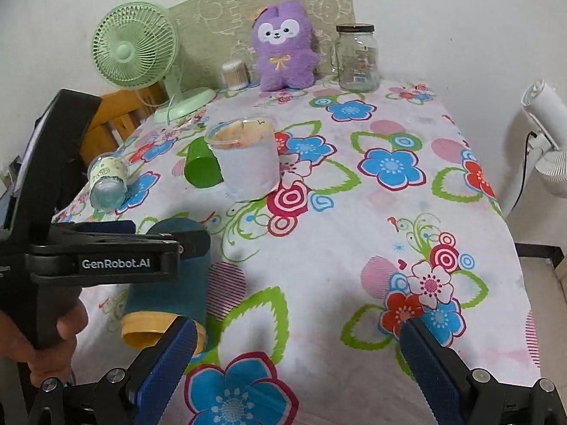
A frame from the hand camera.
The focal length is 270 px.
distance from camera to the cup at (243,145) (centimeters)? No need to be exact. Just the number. 23
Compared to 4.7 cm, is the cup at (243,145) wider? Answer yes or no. yes
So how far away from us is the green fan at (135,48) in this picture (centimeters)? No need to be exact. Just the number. 34
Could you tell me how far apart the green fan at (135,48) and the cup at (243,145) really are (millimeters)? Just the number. 415
